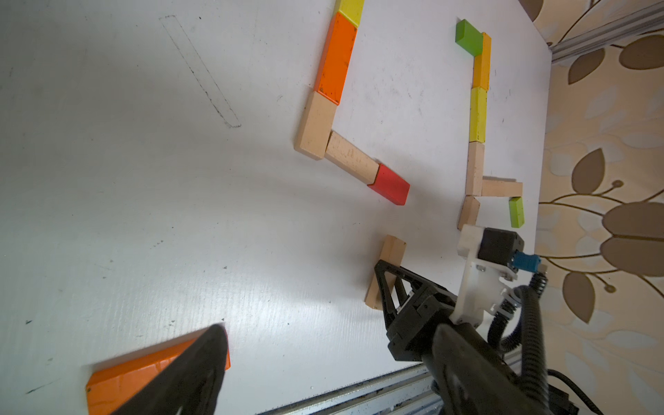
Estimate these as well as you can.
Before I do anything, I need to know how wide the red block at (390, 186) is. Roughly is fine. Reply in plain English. About 3 centimetres, judging by the image.
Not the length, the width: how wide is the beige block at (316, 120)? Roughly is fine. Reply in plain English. 3 centimetres wide.
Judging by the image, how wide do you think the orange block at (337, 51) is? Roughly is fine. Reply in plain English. About 3 centimetres.
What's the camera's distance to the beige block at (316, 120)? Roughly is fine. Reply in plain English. Its depth is about 24 centimetres.
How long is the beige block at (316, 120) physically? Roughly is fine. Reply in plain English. Roughly 6 centimetres at its longest.
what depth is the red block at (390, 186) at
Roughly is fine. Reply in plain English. Somewhere near 29 centimetres.
